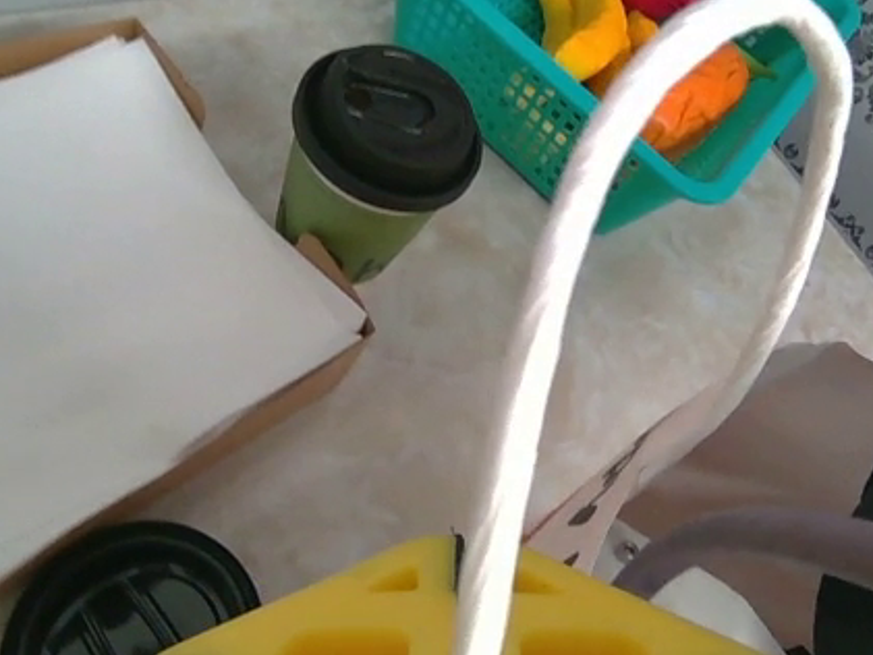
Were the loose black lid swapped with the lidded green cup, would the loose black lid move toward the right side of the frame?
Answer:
Yes
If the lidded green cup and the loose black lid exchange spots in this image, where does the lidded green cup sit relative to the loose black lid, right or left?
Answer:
Left
